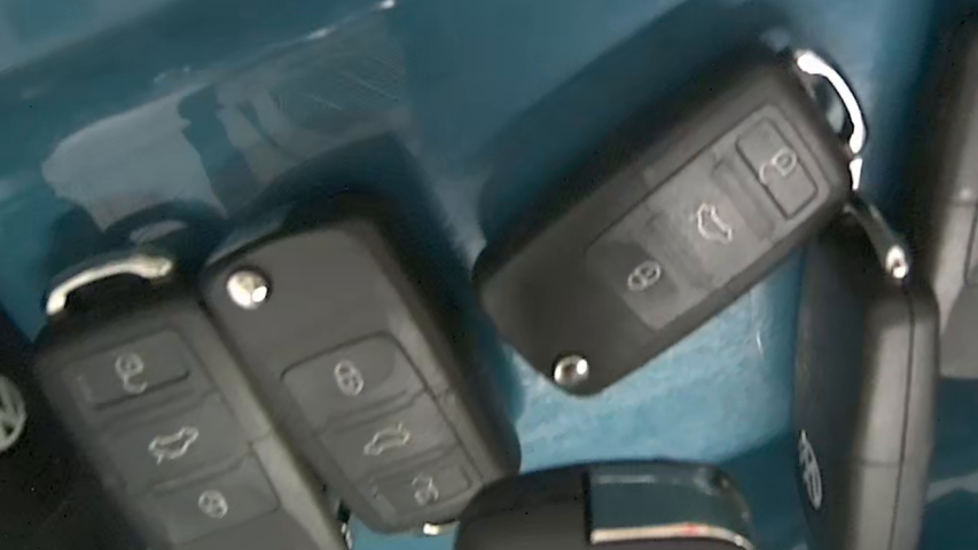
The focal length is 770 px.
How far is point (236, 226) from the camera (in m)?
0.127
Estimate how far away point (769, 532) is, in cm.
15.5
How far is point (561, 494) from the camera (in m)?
0.083
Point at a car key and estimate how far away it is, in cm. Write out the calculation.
Location: (221, 496)
Edge pixels: (110, 485), (253, 388)
Size in the image = √((253 - 110)² + (485 - 388)²) = 173 px
Physical size ≈ 2.9 cm
Depth = focal length × physical size / size in the image = 770 × 2.9 / 173 = 12.9 cm
